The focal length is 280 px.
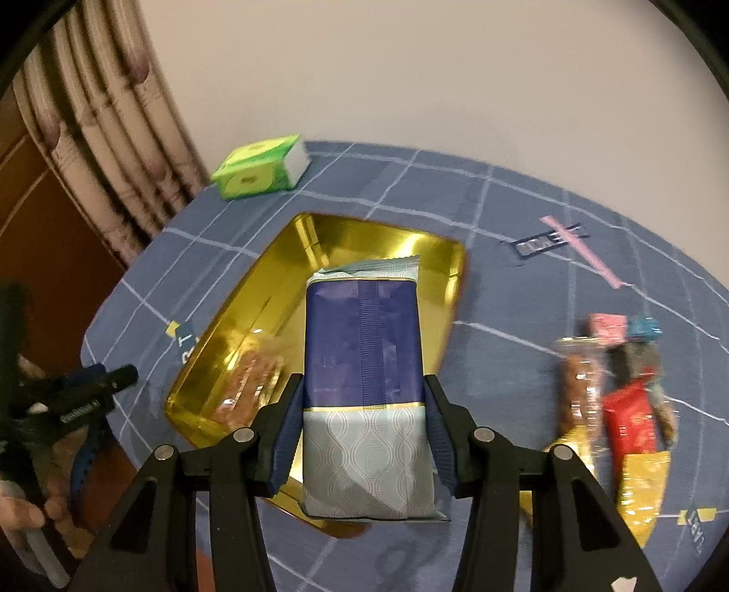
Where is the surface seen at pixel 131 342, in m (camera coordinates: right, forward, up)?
(-0.306, 0.277, -0.044)

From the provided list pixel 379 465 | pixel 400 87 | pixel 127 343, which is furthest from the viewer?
pixel 400 87

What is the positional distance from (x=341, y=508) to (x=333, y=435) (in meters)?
0.030

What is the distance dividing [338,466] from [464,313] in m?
0.188

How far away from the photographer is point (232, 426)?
0.193m

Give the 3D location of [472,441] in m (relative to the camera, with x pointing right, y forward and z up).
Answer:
(0.032, 0.072, -0.039)

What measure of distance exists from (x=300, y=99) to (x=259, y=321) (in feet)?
1.498

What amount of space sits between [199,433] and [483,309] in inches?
10.61

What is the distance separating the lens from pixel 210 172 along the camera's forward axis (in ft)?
2.490

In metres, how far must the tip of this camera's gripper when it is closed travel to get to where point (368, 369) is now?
0.021

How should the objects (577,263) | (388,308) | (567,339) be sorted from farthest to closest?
(577,263)
(567,339)
(388,308)

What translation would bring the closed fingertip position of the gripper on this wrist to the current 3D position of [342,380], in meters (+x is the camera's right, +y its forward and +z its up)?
(-0.009, -0.020, 0.008)

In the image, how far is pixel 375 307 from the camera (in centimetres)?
12.4

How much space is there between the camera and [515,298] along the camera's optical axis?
242 millimetres

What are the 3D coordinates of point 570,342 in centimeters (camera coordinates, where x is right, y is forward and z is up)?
(17.3, 18.6, -2.8)

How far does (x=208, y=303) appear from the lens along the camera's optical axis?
0.288 meters

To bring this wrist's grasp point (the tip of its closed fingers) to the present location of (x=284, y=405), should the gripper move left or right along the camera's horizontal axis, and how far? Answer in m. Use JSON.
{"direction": "left", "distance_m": 0.029}

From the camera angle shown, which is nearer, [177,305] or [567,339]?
[567,339]

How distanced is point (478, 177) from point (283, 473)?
1.380 feet

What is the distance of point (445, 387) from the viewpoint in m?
0.208

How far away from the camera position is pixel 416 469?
0.092 m

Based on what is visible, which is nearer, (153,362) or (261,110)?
(153,362)

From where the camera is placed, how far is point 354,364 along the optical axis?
0.113 m

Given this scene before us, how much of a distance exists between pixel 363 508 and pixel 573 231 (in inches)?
14.97

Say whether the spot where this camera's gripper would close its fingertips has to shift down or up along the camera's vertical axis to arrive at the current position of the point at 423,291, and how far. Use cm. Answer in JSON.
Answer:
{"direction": "up", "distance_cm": 5.3}

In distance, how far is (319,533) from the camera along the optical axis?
155 mm

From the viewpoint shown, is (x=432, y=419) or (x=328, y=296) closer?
(x=432, y=419)
